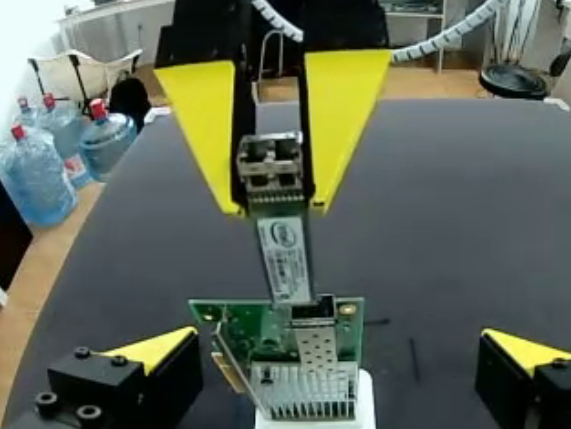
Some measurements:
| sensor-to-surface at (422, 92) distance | 2.20m |
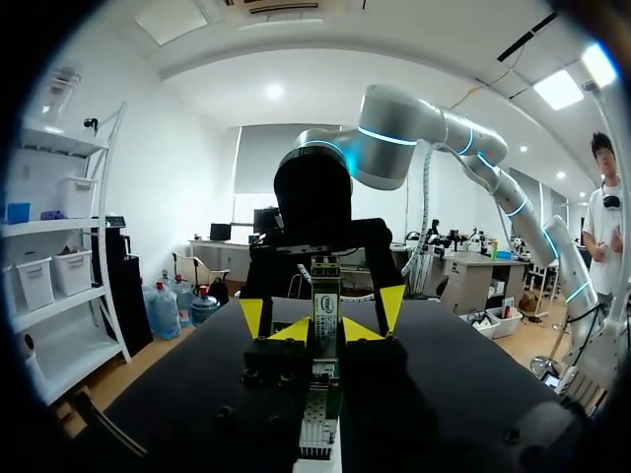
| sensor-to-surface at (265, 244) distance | 0.20m |
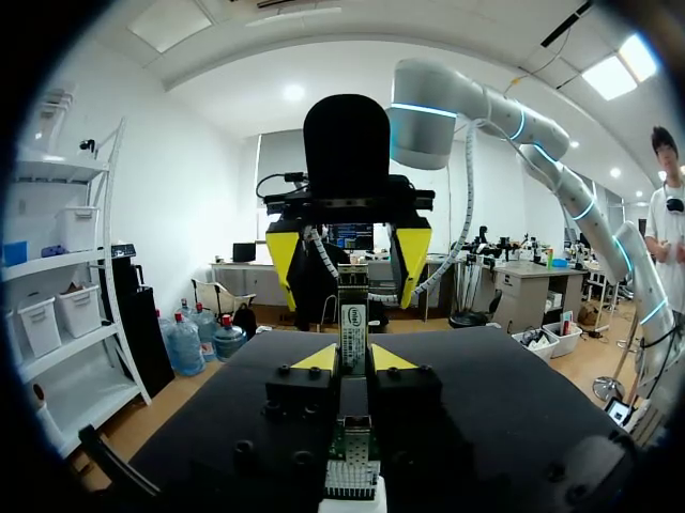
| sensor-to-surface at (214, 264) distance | 2.30m |
